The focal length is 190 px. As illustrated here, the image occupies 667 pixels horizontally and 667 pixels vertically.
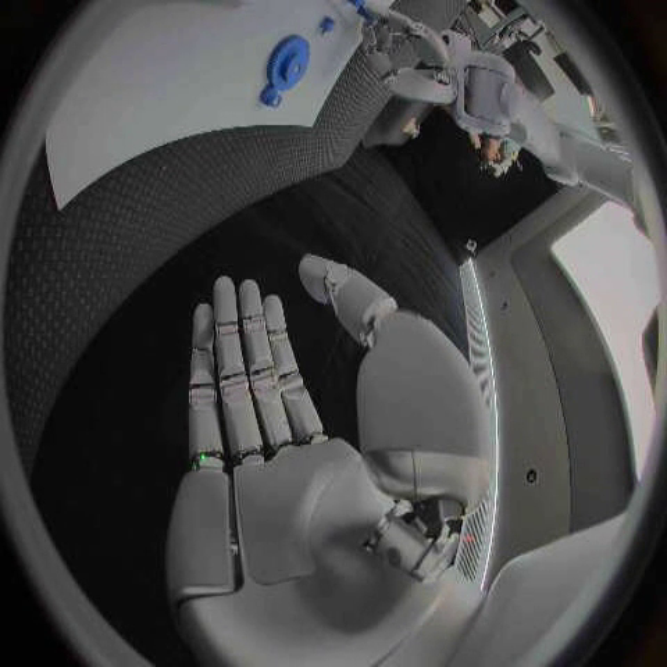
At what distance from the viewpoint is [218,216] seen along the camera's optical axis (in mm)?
261

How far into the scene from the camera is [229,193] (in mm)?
249

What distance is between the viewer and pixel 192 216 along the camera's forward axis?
204 millimetres

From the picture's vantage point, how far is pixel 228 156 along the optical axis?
18.9cm

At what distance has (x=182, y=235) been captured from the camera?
209 mm

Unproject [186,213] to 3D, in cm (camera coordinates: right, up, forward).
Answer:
(-18.9, 13.0, 19.1)

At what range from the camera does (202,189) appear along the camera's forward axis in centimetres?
18.9

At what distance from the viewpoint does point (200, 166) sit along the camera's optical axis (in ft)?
0.53

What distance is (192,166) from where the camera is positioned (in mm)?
149

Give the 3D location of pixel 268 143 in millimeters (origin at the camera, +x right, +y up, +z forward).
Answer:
(-95, 247, 237)

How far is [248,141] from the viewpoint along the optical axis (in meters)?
0.20
